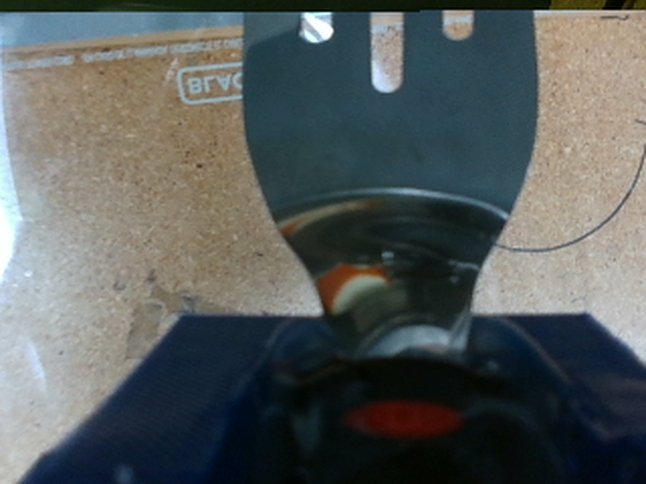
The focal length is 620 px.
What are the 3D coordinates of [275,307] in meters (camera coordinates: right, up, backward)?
(-0.025, -0.028, -0.261)

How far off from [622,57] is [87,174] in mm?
241

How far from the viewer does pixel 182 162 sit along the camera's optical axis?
9.95 inches

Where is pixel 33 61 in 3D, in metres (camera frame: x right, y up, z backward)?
(-0.089, 0.053, -0.184)

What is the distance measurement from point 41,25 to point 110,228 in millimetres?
90

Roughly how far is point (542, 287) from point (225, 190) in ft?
0.488

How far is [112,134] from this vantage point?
0.248 metres

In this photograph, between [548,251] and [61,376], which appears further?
[548,251]

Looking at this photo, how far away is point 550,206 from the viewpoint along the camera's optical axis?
0.282 meters

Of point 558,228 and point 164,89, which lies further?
point 558,228

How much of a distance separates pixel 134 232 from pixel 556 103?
0.634ft

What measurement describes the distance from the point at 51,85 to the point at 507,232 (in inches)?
7.90

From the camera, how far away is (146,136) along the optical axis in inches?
9.84

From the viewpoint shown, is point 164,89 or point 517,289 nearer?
point 164,89

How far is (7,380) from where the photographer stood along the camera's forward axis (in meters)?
0.243

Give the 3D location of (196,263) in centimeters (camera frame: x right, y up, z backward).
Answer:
(-5.6, -0.9, -25.5)

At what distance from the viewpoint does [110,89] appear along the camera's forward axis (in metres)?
0.247

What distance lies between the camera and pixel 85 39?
185 millimetres

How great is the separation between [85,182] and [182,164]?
1.50 inches

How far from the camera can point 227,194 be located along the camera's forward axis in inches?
10.09

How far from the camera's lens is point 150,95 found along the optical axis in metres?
0.250
